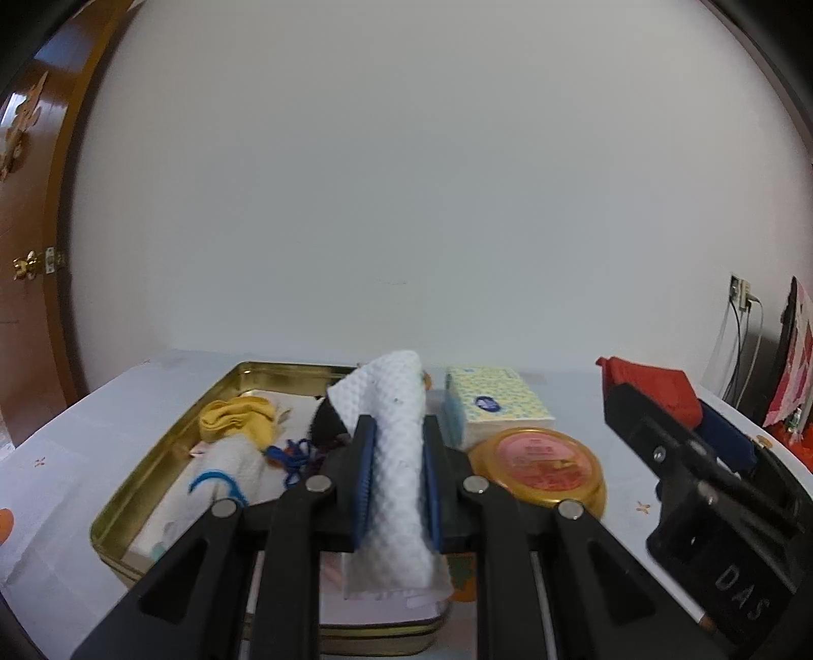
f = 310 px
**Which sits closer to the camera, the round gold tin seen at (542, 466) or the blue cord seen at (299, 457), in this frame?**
the round gold tin

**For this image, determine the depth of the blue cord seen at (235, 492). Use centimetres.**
16.4 centimeters

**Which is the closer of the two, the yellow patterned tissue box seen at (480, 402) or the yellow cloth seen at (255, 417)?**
the yellow cloth

